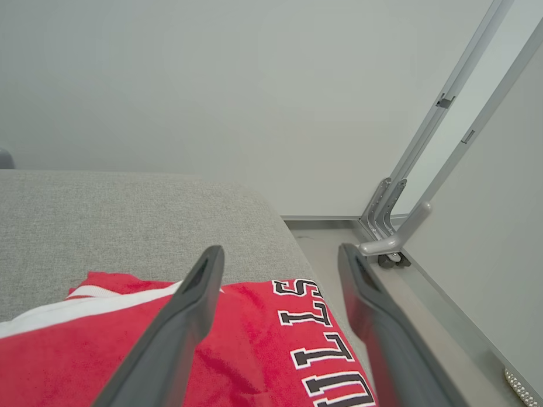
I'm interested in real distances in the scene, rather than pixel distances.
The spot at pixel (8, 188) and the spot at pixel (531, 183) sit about 28.8 in from each other.
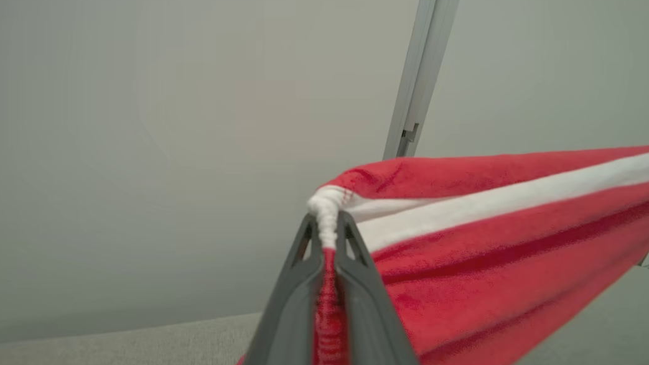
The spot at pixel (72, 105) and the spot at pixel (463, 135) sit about 24.1 in from each other.
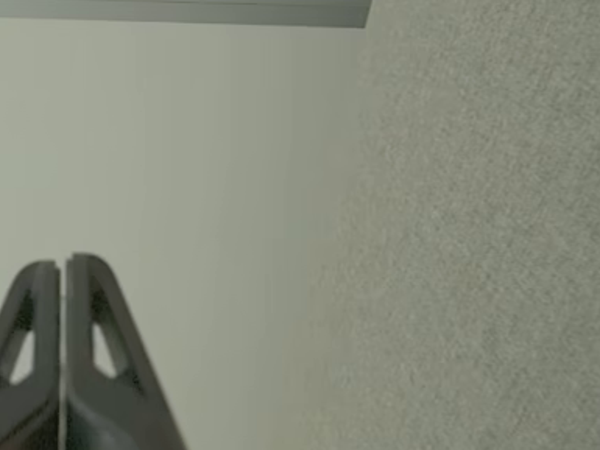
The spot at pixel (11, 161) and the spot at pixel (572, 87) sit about 22.6 in from each other.
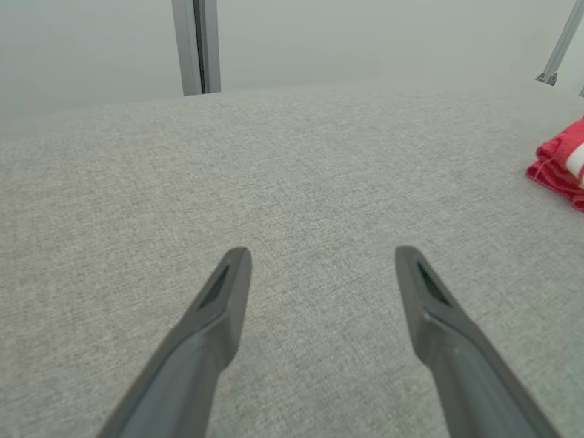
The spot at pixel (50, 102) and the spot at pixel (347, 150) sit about 18.9 in from each other.
